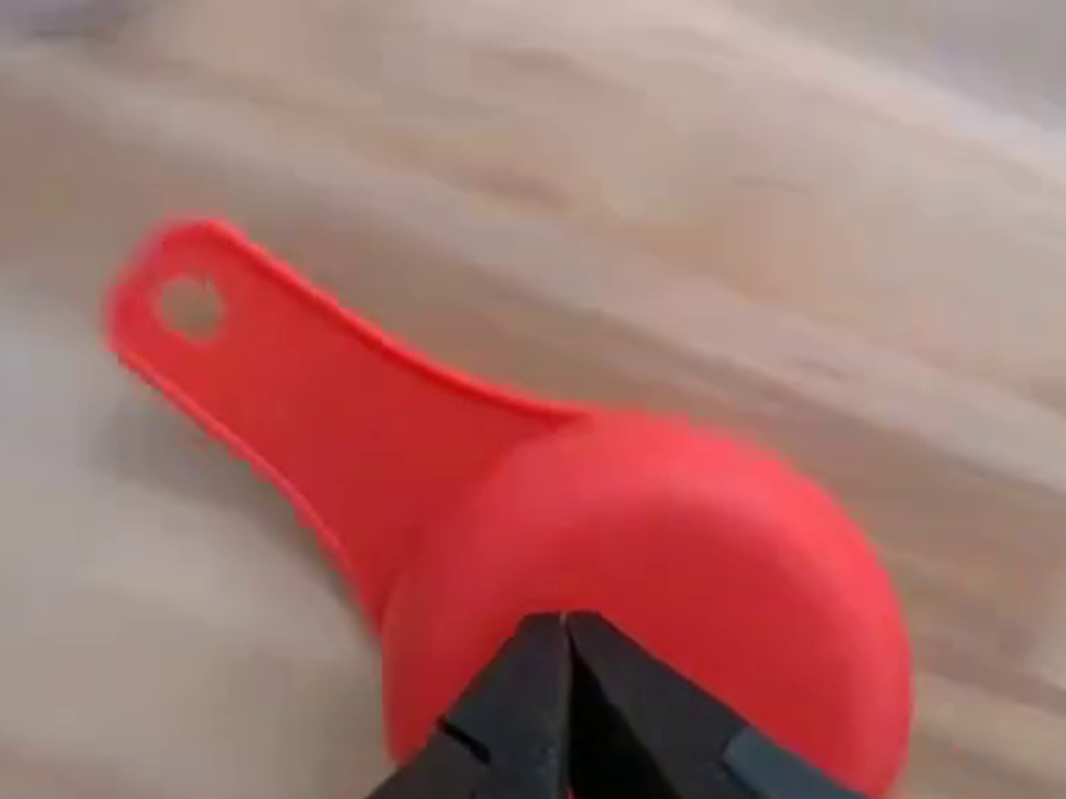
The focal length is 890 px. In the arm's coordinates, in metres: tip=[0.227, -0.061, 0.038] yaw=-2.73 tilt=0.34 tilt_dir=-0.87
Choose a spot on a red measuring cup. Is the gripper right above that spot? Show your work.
Red measuring cup: at (693, 594)
Spot straight below the gripper: (573, 593)
Error right in the picture ≈ 0.017 m
Error up in the picture ≈ 0.004 m
Picture right, in the arm's axes = (cos(yaw), sin(yaw)) = (cos(-2.73), sin(-2.73)) = (-0.916, -0.400)
Picture up, in the arm's axes = (-sin(yaw), cos(yaw)) = (0.400, -0.916)
Move = error right × picture right + error up × picture up = 0.017 × (-0.916, -0.400) + 0.004 × (0.400, -0.916) = (-0.014, -0.010) m
Target = tip + move = (0.227, -0.061) + (-0.014, -0.010) = (0.213, -0.071) m
Length of the move = √((-0.014)² + (-0.010)²) = 0.017 m
Lined up (within 0.02 m)? 0.017 < 0.02, so yes
